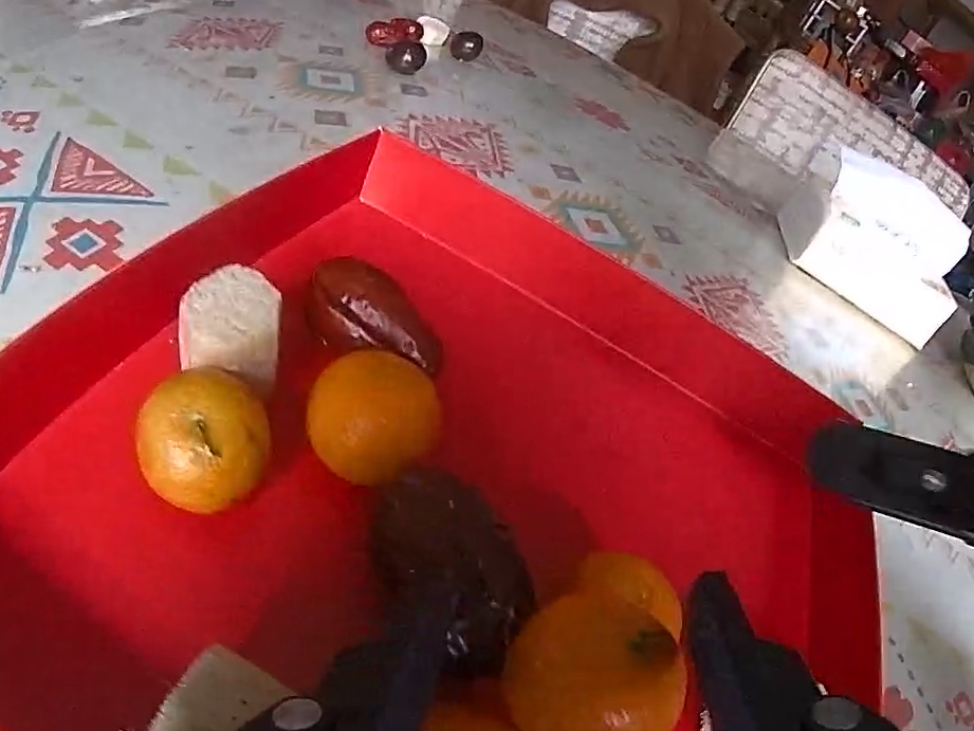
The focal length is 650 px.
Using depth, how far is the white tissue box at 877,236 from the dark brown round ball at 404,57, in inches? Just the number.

13.9

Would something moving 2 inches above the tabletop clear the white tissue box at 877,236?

No

